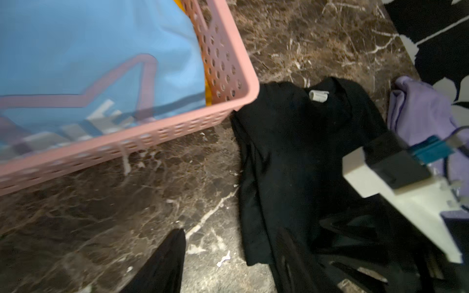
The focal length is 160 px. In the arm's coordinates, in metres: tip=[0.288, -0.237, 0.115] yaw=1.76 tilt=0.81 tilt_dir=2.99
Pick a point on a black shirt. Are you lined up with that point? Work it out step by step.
Black shirt: pixel (292, 139)
Spot straight below the gripper: (201, 214)
Gap right in the picture ≈ 0.126 m
Gap up in the picture ≈ 0.093 m
Picture right, in the arm's axes = (cos(yaw), sin(yaw)) = (cos(1.76), sin(1.76)) = (-0.188, 0.982)
Picture up, in the arm's axes = (-sin(yaw), cos(yaw)) = (-0.982, -0.188)
Move = gap right × picture right + gap up × picture up = 0.126 × (-0.188, 0.982) + 0.093 × (-0.982, -0.188) = (-0.115, 0.106) m
Target = tip + move = (0.288, -0.237) + (-0.115, 0.106) = (0.173, -0.131) m
Length of the move = √((-0.115)² + 0.106²) = 0.156 m
Lined up (within 0.02 m)? 0.156 ≥ 0.02, so no
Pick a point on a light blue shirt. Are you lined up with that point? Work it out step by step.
Light blue shirt: pixel (76, 51)
Spot straight below the gripper: (201, 214)
Gap right in the picture ≈ -0.127 m
Gap up in the picture ≈ 0.138 m
Picture right, in the arm's axes = (cos(yaw), sin(yaw)) = (cos(1.76), sin(1.76)) = (-0.188, 0.982)
Picture up, in the arm's axes = (-sin(yaw), cos(yaw)) = (-0.982, -0.188)
Move = gap right × picture right + gap up × picture up = -0.127 × (-0.188, 0.982) + 0.138 × (-0.982, -0.188) = (-0.112, -0.151) m
Target = tip + move = (0.288, -0.237) + (-0.112, -0.151) = (0.176, -0.388) m
Length of the move = √((-0.112)² + (-0.151)²) = 0.188 m
Lined up (within 0.02 m)? 0.188 ≥ 0.02, so no
